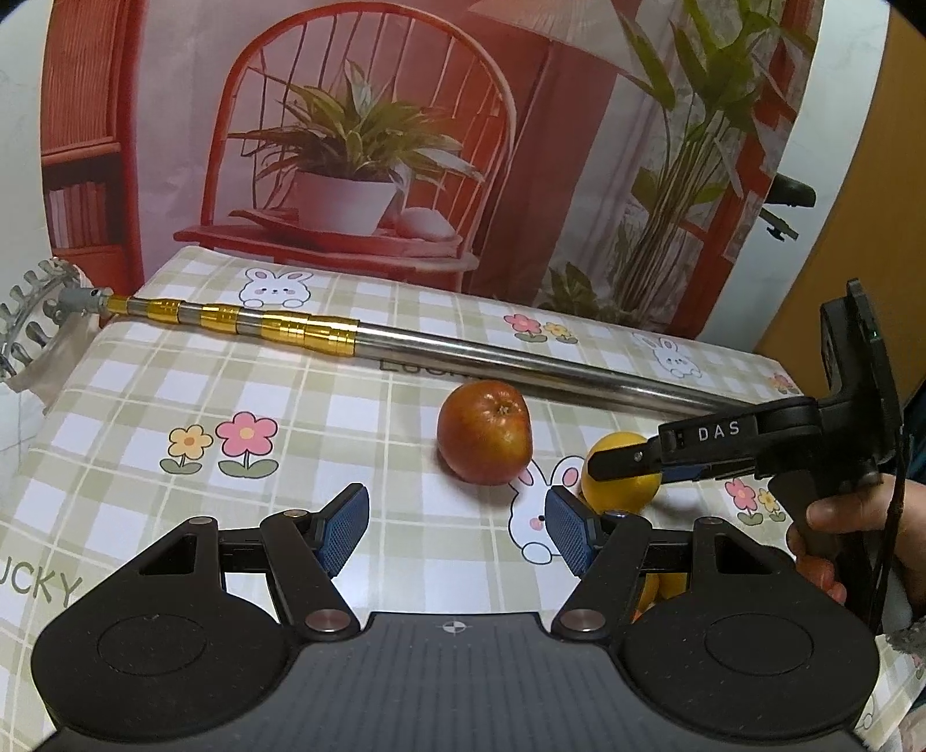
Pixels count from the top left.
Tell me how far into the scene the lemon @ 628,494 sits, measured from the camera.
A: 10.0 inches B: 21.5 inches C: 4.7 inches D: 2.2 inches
A: 10.0 inches
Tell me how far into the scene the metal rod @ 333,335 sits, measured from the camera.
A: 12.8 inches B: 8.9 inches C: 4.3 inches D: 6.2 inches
A: 12.8 inches
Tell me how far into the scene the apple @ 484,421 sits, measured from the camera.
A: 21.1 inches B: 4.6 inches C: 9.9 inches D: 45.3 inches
C: 9.9 inches
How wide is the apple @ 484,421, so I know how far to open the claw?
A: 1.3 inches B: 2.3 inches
B: 2.3 inches
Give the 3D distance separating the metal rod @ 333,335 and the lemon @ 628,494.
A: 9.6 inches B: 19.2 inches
A: 9.6 inches
